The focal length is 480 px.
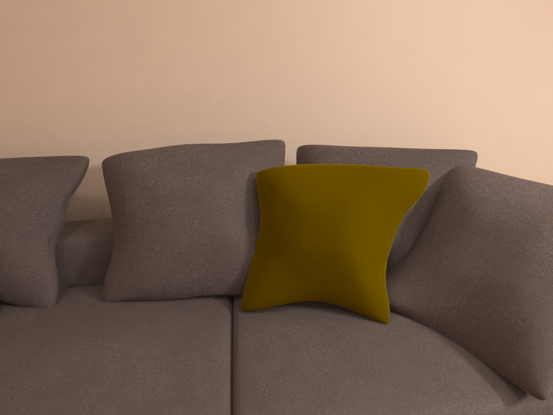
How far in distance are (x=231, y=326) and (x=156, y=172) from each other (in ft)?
2.18

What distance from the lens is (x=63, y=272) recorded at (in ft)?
6.86

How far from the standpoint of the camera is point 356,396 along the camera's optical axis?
131cm

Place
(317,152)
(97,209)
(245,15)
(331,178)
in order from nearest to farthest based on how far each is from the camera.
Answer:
1. (331,178)
2. (317,152)
3. (245,15)
4. (97,209)

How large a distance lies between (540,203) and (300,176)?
0.79 metres

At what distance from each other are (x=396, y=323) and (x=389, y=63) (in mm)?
1368

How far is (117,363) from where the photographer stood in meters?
1.48

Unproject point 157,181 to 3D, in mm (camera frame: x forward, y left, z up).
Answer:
(1860, 460, 102)

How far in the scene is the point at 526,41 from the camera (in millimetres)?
2408

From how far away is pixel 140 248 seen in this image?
72.9 inches

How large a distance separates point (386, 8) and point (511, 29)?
65 centimetres

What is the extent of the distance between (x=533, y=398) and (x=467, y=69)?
66.4 inches

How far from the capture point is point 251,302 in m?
1.75

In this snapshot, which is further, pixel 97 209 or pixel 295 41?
pixel 97 209

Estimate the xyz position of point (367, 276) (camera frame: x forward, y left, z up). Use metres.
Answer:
(1.60, -0.30, -0.23)

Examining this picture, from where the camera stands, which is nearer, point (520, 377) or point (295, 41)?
point (520, 377)

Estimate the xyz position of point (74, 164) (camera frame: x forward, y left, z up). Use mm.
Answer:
(2063, 869, 187)

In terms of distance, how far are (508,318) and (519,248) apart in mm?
208

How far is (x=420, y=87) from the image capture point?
95.8 inches

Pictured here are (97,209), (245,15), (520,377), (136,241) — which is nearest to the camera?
(520,377)

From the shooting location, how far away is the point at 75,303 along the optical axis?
1.92m

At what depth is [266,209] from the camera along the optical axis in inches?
70.2

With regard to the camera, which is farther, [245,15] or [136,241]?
[245,15]
